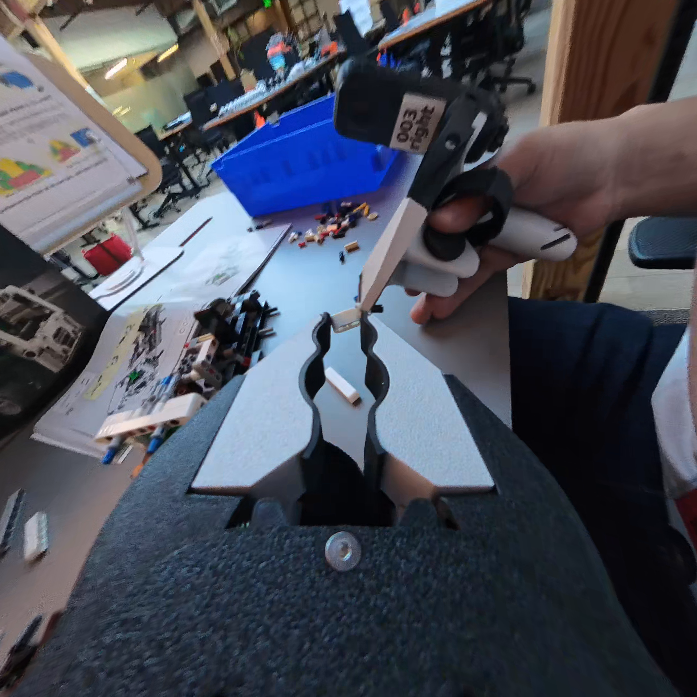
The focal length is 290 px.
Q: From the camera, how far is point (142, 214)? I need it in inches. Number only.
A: 187.6
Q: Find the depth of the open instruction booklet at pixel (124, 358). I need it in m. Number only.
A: 0.347
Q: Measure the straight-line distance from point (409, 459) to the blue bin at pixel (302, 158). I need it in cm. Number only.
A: 48.8
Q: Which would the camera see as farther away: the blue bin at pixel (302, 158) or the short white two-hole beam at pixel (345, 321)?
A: blue bin
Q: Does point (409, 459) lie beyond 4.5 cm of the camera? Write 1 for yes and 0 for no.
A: 1
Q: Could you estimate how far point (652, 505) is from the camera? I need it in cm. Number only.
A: 20.2
